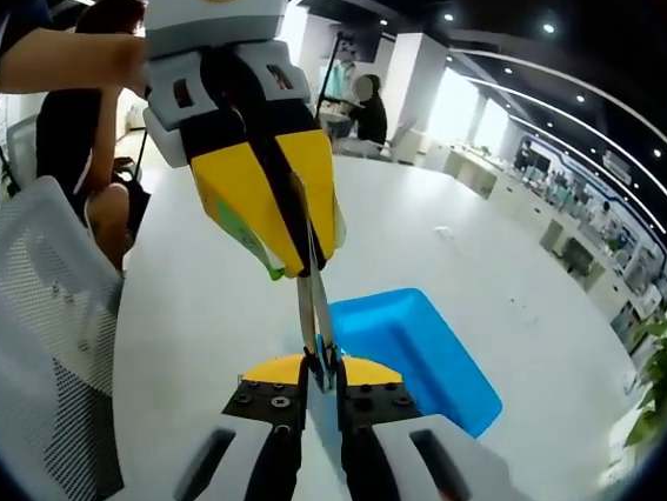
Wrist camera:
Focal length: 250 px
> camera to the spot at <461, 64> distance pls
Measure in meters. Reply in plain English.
The camera is 3.286 metres from the spot at <461, 64>.
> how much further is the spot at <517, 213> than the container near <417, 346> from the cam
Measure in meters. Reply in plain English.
Looks like 1.732 metres.
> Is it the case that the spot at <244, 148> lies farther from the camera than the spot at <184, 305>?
No.
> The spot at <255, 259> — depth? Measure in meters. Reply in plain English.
0.309 metres or so.
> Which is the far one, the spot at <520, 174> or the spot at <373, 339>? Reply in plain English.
The more distant is the spot at <520, 174>.
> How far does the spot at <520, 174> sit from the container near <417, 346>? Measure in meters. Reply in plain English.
Around 5.195 metres, point to point.
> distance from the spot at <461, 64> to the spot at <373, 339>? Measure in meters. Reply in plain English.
My estimate is 5.331 metres.
